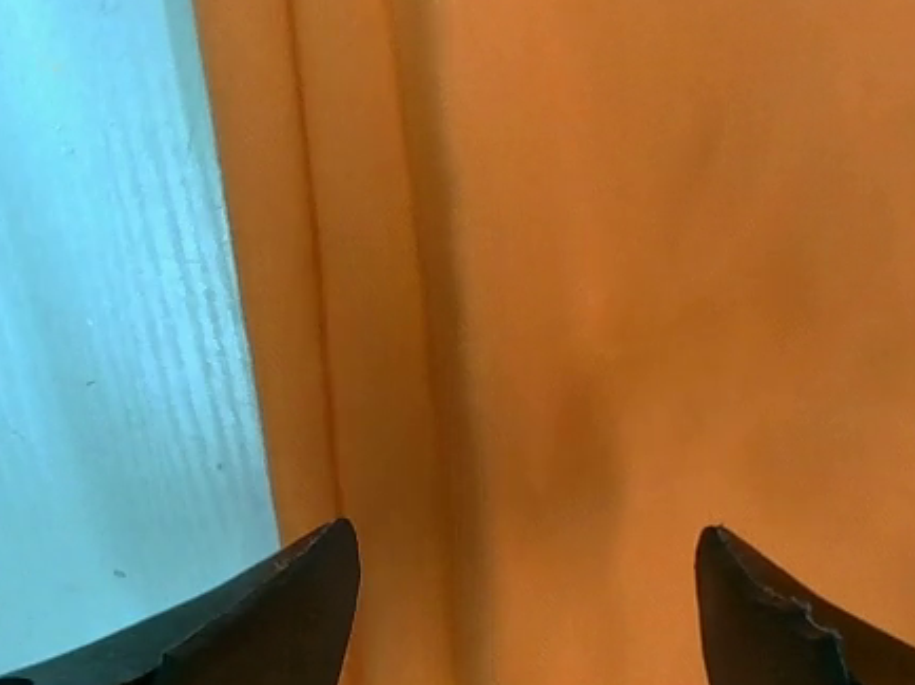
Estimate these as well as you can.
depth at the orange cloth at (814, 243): 19.3 cm
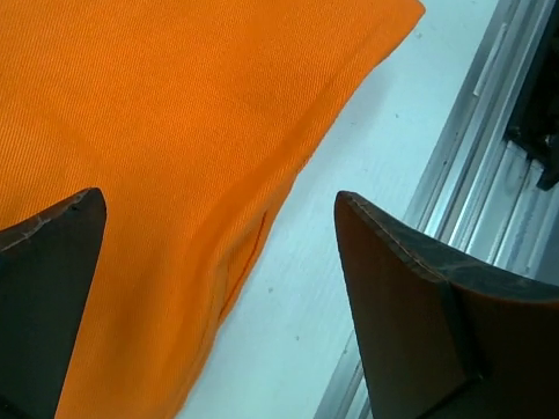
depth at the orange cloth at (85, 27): 22.4 cm
